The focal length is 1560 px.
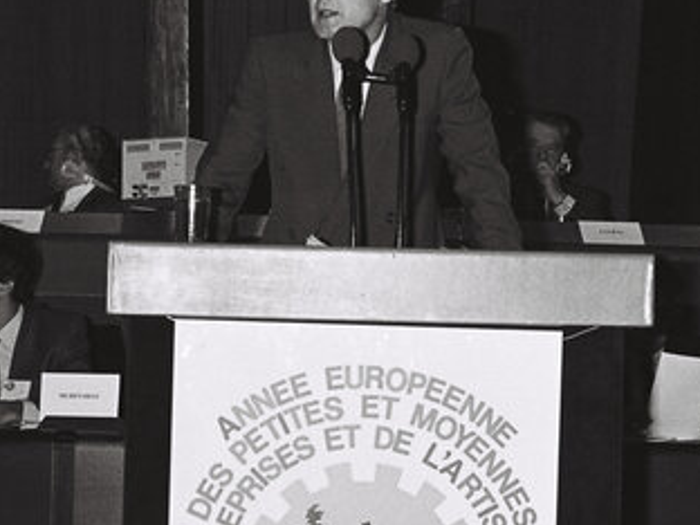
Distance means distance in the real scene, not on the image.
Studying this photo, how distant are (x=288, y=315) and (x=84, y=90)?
22.5 ft

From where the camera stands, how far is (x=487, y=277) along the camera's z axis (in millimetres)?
1523

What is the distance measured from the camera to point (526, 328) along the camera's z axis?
157cm

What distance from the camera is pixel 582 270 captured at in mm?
1526

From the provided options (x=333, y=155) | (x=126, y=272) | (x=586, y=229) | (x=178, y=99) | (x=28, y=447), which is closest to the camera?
(x=126, y=272)

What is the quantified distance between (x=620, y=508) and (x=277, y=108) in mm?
1307

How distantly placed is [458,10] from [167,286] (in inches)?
239

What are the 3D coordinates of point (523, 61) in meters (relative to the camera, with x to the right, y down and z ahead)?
(0.92, -1.07, 8.27)

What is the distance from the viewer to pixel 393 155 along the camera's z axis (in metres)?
2.74

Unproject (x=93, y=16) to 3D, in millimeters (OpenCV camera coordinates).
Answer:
(-1340, -1282, 8132)

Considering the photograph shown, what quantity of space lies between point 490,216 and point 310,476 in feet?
3.95

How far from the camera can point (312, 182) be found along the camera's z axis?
106 inches

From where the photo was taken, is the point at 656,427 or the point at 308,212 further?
the point at 656,427

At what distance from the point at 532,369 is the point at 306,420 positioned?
0.23m

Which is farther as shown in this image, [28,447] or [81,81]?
[81,81]

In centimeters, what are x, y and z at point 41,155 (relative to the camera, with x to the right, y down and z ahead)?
(-162, -56, 818)

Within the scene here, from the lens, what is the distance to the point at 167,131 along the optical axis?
745cm

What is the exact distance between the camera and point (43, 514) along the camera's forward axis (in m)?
3.19

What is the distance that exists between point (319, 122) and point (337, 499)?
123 centimetres

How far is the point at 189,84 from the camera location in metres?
7.60

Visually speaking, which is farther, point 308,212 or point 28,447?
point 28,447

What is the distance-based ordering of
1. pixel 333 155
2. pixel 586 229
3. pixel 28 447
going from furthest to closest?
pixel 586 229 → pixel 28 447 → pixel 333 155

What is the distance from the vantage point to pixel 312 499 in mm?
1552
